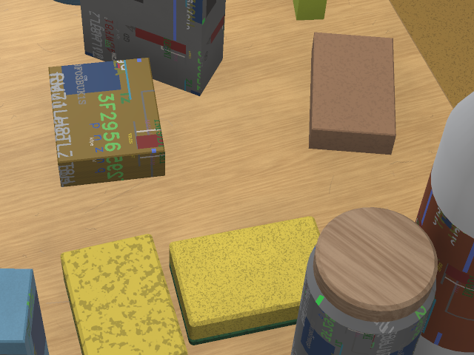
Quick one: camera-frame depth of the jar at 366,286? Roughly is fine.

approx. 55 centimetres

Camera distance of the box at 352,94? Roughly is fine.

approx. 78 centimetres

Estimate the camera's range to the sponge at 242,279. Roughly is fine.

approx. 68 centimetres

